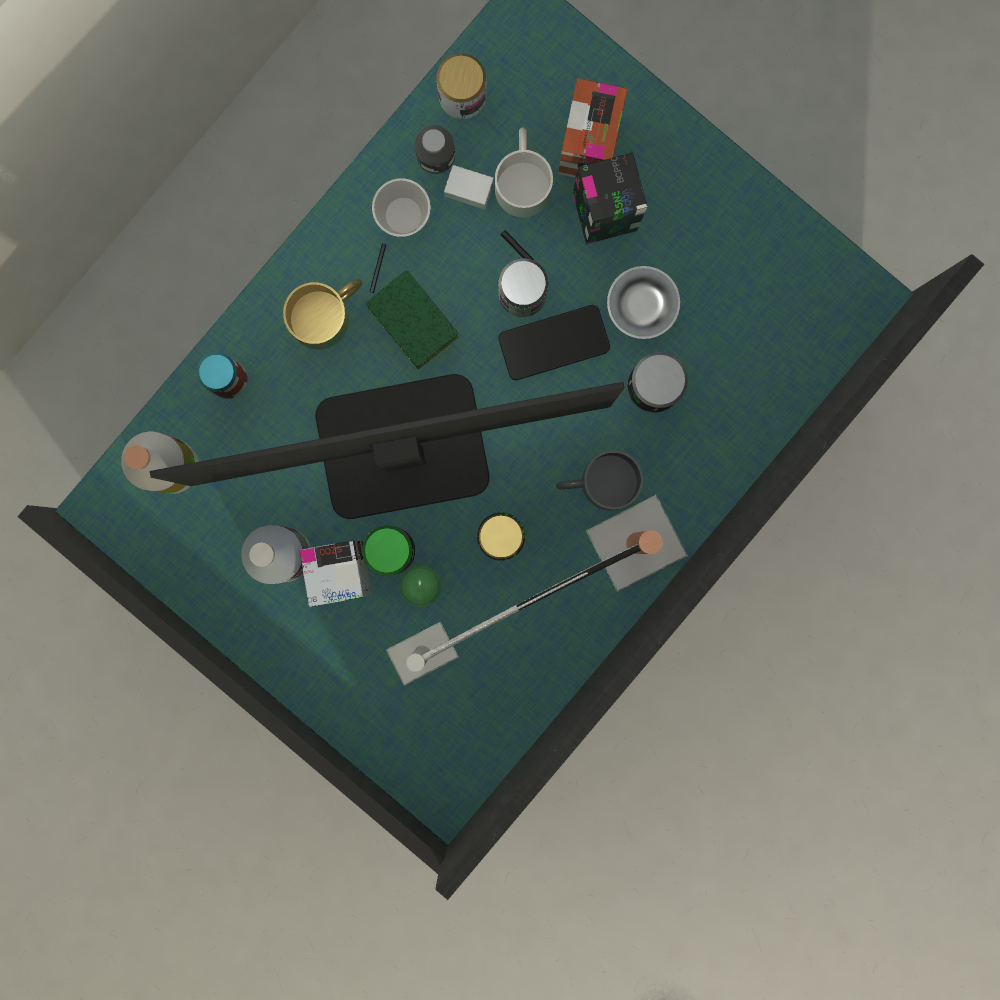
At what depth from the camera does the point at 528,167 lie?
122.30 inches

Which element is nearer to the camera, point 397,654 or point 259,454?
point 259,454

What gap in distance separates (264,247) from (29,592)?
0.687 metres

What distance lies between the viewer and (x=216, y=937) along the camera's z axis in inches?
145.51

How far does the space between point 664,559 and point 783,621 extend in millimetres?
681

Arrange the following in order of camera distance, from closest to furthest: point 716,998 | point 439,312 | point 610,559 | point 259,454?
1. point 259,454
2. point 610,559
3. point 439,312
4. point 716,998

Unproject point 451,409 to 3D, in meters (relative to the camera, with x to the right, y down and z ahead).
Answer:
(-0.066, -0.124, 3.092)

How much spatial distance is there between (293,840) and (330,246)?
108.9 centimetres

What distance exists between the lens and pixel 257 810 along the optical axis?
370.1 cm

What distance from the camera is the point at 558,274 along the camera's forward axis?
10.193 ft

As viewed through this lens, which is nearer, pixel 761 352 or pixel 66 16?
pixel 66 16

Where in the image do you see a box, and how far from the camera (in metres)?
(591, 125), 2.933 metres

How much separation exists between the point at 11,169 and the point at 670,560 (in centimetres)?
102.5

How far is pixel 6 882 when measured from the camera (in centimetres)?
369.8

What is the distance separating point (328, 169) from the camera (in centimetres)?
372.6

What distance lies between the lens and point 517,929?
3.697 meters

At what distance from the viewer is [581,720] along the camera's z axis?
274.4 centimetres

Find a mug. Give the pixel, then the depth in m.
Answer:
(609, 480), 3.096 m

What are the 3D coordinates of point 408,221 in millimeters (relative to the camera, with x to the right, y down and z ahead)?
(-126, -383, 3104)
